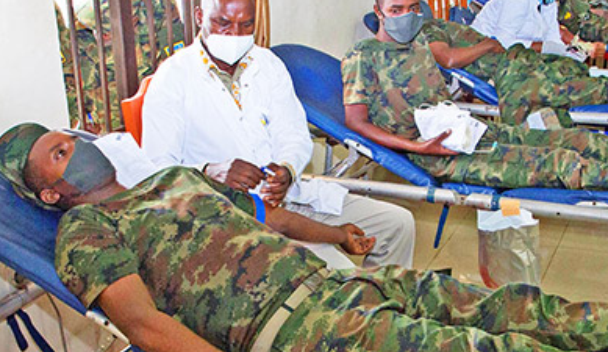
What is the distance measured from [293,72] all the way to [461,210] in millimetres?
1177

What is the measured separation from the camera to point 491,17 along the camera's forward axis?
505cm

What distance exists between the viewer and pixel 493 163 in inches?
123

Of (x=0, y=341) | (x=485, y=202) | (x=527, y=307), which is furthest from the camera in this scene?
(x=485, y=202)

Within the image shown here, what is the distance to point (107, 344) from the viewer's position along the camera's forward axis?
8.24ft

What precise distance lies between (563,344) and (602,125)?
2332mm

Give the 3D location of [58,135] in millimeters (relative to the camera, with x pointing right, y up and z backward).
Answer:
(-567, 93, -2135)

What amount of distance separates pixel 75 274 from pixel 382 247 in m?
1.29

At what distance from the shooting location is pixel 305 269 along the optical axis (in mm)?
2009

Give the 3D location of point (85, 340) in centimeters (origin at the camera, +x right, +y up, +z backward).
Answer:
(-66, -50, -275)

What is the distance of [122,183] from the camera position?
7.53 feet

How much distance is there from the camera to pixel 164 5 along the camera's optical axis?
3.64m

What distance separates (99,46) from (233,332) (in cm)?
168

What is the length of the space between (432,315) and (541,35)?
3329 mm

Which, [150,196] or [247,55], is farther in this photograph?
[247,55]

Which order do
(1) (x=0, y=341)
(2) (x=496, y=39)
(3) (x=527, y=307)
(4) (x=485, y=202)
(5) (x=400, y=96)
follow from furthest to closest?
(2) (x=496, y=39), (5) (x=400, y=96), (4) (x=485, y=202), (1) (x=0, y=341), (3) (x=527, y=307)

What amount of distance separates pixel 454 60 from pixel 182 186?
250cm

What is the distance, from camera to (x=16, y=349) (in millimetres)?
2464

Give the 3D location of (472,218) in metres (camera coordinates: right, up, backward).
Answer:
(0.80, -0.20, -4.24)

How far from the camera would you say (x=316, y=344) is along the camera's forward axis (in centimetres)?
186

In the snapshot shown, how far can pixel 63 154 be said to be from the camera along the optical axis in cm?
213

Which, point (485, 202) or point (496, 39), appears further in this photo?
point (496, 39)
